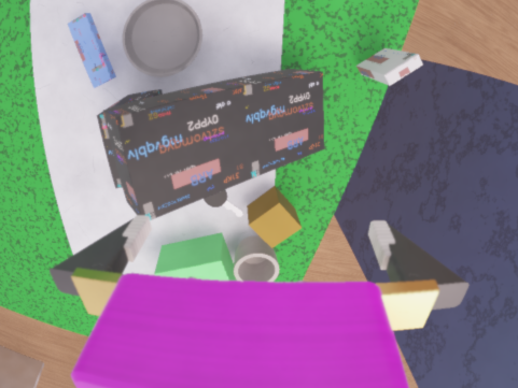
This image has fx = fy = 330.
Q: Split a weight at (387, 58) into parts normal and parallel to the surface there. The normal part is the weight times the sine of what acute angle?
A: About 0°
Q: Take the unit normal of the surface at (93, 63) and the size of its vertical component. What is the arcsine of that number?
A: About 90°
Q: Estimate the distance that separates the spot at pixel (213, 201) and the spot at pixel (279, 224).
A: About 0.077 metres
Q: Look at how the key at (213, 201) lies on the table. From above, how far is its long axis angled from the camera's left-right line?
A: About 33°
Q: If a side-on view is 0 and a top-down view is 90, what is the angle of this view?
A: About 62°
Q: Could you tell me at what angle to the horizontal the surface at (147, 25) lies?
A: About 0°
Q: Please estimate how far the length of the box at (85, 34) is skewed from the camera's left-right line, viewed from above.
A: About 70°
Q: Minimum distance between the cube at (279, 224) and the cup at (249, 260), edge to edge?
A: About 0.010 metres
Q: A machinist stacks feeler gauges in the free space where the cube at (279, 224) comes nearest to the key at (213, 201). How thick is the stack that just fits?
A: About 0.008 metres
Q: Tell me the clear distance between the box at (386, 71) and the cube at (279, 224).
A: About 0.149 metres
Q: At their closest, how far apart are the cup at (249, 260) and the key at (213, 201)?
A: About 0.029 metres
